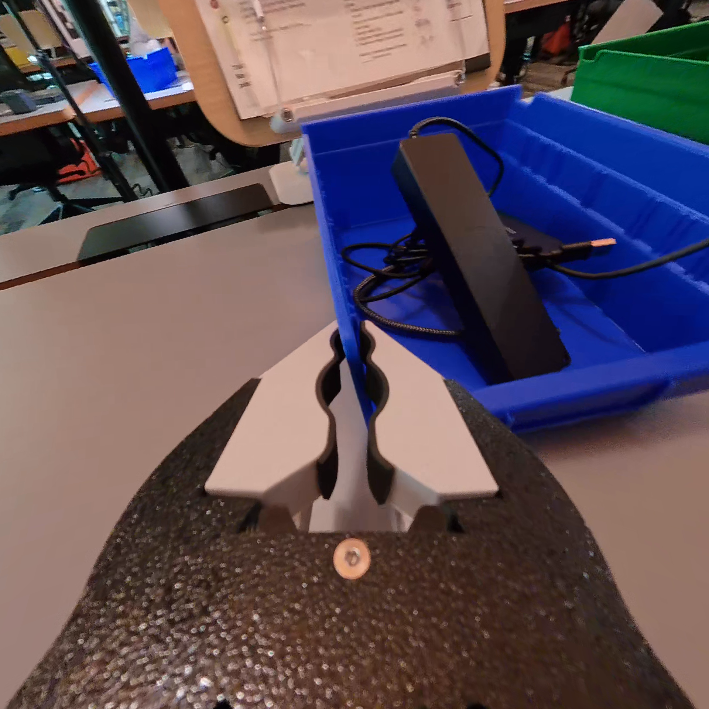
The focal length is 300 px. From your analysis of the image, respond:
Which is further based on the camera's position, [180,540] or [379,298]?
[379,298]

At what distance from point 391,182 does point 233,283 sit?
195 mm

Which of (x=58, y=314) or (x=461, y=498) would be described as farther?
(x=58, y=314)

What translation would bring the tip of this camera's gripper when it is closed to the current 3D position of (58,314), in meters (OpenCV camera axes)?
(-0.303, -0.026, 0.152)

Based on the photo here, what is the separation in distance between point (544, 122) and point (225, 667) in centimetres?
36.3

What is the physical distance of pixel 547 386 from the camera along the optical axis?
130mm

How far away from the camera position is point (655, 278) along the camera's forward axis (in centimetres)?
18.6

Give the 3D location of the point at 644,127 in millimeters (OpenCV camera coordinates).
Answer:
(188, -147, 192)

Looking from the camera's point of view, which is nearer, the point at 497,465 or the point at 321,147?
the point at 497,465

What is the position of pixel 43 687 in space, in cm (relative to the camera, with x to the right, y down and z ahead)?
(-4.1, 4.4, 3.9)

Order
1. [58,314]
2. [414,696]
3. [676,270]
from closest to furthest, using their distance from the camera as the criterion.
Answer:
[414,696], [676,270], [58,314]

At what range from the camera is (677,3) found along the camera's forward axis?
78.62 inches

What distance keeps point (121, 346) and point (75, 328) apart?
6.8 centimetres

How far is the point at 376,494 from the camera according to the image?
7.8 centimetres

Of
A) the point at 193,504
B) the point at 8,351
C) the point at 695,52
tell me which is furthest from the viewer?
the point at 695,52

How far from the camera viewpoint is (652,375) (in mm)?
127

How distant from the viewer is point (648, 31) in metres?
2.16

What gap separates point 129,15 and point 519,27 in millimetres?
1914

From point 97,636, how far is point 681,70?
0.51 metres

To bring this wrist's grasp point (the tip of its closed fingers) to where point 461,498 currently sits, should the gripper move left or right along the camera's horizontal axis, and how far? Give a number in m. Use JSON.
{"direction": "right", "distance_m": 0.023}

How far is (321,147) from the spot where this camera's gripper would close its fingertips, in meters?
0.22

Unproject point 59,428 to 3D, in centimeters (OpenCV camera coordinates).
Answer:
(-21.4, 5.3, 21.5)

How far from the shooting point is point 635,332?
0.667 ft

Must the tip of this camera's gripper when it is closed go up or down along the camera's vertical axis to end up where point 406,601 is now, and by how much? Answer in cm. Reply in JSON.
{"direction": "down", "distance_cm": 5.2}

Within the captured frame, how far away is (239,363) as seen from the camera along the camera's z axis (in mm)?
237

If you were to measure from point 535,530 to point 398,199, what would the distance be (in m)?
0.34

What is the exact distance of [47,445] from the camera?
207 mm
